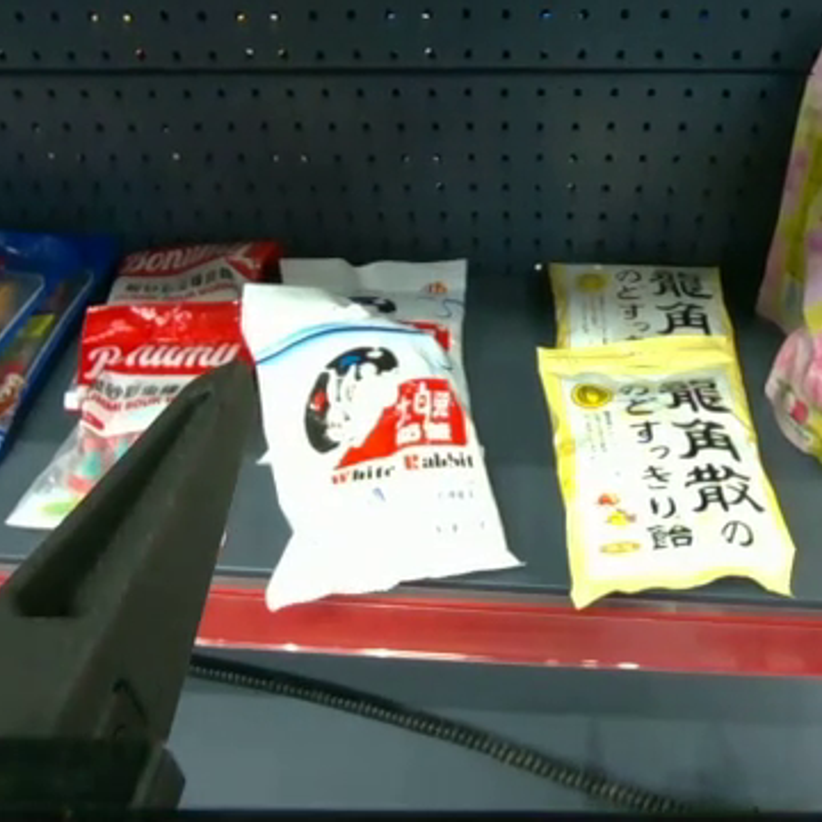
1. Should a centred tool travel away from or towards the right side of the frame to grab the red shelf lip?
[A] towards
[B] away from
[A] towards
2. When adding a border on one side to centre the red shelf lip, which side gets the border, right or left?
[A] left
[B] right
[B] right
